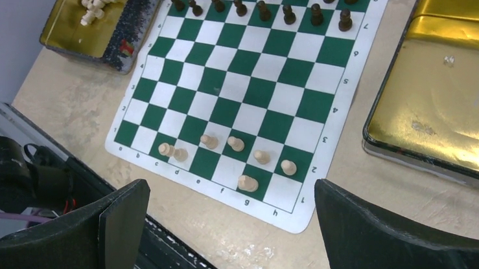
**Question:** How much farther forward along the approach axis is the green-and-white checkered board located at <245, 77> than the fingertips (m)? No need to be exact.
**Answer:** 0.24

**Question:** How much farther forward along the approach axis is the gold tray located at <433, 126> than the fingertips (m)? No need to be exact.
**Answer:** 0.12

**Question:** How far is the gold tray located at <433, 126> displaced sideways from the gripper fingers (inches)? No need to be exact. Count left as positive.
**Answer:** -8

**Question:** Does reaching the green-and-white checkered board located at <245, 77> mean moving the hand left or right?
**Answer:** right

